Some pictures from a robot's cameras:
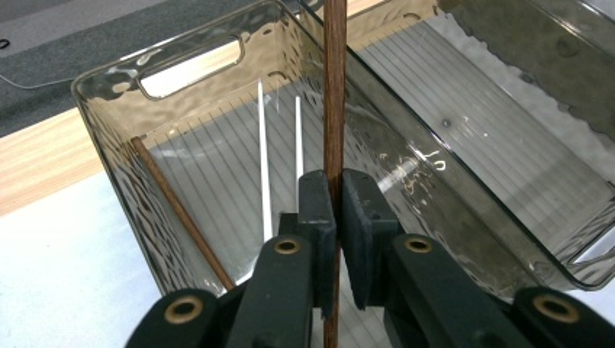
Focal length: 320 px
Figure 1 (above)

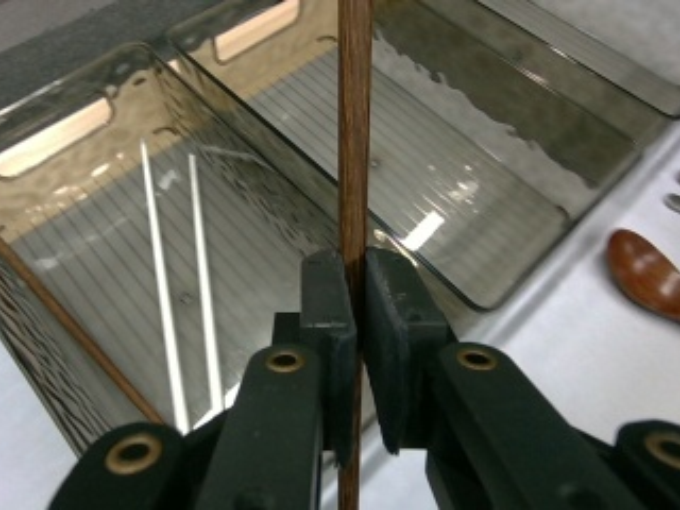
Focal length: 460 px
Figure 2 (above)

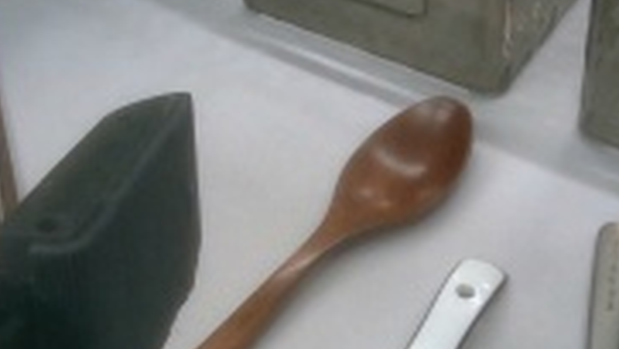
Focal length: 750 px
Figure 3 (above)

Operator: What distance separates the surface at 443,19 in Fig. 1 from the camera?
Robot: I'd say 0.326 m.
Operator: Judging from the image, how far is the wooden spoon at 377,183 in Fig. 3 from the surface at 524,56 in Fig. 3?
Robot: I get 0.101 m.
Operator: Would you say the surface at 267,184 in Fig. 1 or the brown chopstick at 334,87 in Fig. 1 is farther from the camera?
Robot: The surface at 267,184 in Fig. 1, I'd say.
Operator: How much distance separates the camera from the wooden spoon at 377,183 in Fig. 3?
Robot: Close to 0.273 m.
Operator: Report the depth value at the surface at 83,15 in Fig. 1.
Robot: 1.237 m or so.
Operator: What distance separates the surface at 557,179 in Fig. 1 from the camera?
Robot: Looks like 0.258 m.
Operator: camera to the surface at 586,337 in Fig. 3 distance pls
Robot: Its depth is about 0.238 m.
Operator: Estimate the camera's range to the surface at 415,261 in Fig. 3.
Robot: It's roughly 0.267 m from the lens.
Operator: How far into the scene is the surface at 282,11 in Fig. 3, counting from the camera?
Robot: Its depth is about 0.367 m.
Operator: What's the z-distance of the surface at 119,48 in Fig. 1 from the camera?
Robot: 1.173 m, roughly.
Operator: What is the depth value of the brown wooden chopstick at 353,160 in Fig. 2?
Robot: About 0.087 m from the camera.
